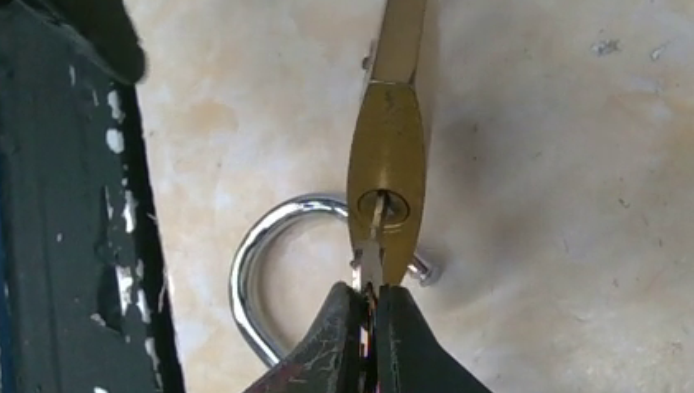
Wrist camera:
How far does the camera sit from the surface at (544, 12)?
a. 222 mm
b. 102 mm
a
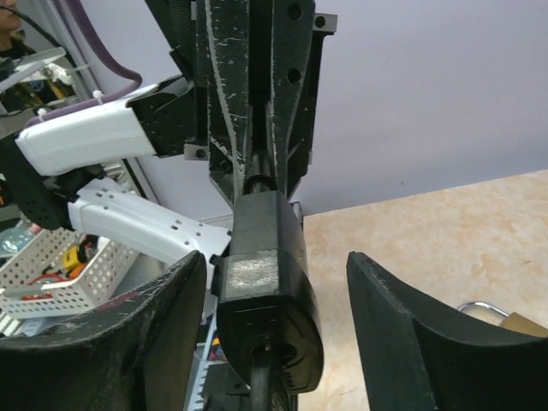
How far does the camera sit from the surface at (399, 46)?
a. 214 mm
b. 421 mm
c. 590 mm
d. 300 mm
c
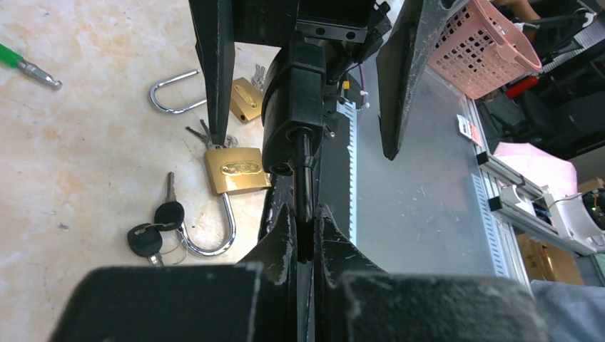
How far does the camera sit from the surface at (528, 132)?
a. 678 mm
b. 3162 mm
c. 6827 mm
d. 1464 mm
b
